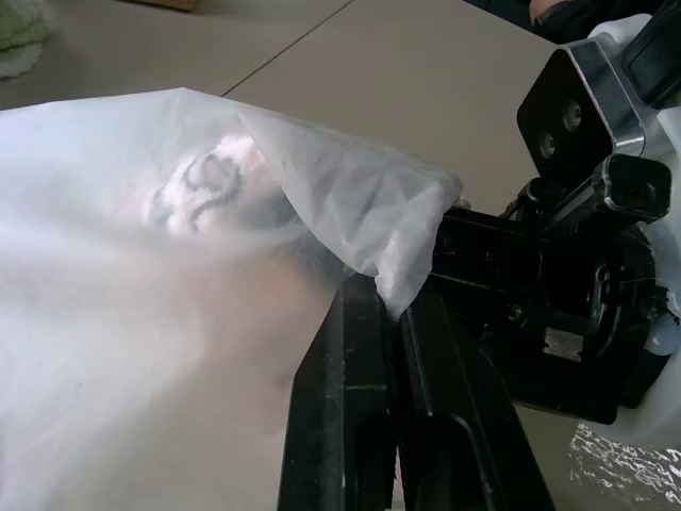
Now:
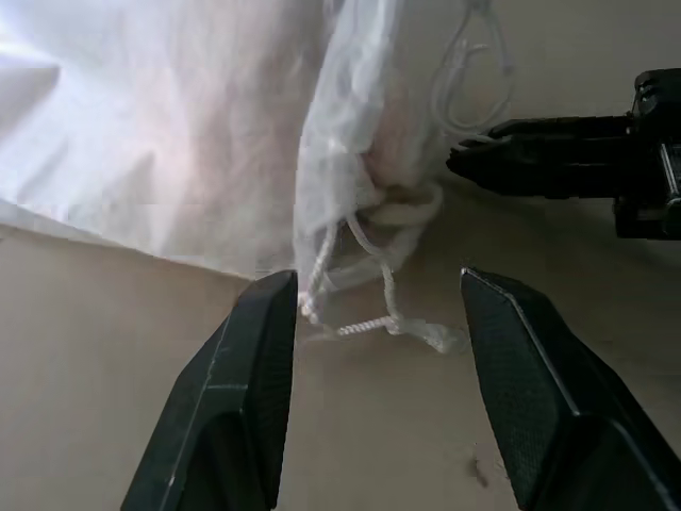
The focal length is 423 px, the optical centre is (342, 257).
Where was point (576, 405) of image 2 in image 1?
on the gripper
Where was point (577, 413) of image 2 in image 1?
on the gripper
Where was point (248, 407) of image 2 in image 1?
on the gripper
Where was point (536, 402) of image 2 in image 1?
on the gripper
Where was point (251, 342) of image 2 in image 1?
on the gripper
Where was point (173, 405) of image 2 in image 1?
on the gripper
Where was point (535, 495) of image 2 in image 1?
on the gripper
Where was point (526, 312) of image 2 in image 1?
on the gripper
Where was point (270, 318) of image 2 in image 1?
on the gripper
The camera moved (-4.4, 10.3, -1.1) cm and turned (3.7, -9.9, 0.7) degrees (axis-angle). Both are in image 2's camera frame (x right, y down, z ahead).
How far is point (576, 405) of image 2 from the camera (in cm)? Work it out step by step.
Same point in image 1: it moves with the camera, so can't triangulate
Depth ≈ 5.9 cm
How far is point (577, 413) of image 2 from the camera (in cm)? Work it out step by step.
Same point in image 1: it moves with the camera, so can't triangulate
Depth ≈ 5.8 cm
